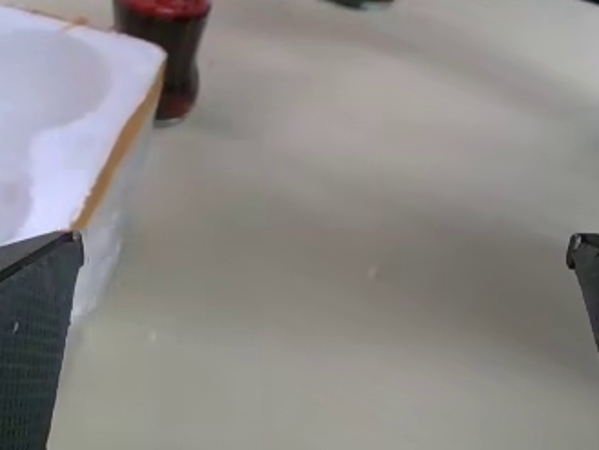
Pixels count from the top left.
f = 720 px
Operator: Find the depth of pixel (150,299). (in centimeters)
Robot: 33.5 centimetres.
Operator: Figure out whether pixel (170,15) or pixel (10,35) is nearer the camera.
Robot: Pixel (10,35).
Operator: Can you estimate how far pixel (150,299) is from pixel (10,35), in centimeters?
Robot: 13.4 centimetres.
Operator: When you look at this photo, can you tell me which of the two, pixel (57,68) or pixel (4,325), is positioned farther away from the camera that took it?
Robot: Pixel (57,68).
